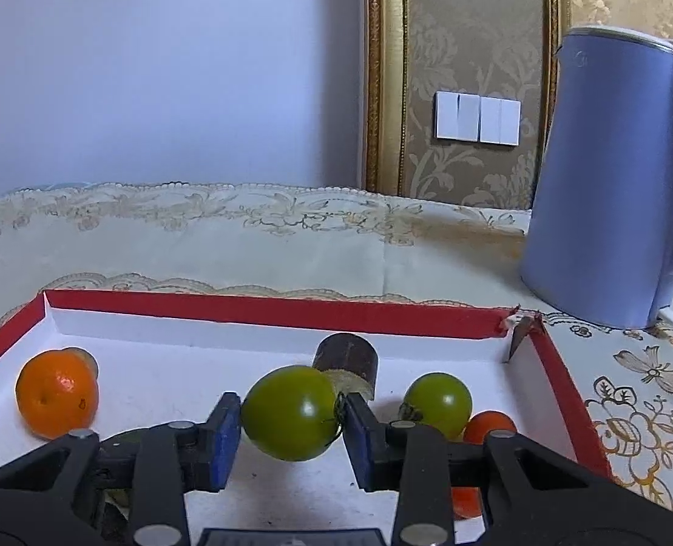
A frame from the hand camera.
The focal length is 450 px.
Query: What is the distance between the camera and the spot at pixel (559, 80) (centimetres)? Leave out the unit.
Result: 33.4
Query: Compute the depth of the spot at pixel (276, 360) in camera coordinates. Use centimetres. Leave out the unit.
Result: 26.6
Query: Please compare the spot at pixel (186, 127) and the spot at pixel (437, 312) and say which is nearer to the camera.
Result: spot at pixel (437, 312)
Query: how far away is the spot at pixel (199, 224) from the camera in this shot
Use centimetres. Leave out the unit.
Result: 48.9
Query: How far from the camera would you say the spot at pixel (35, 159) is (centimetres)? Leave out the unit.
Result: 87.6
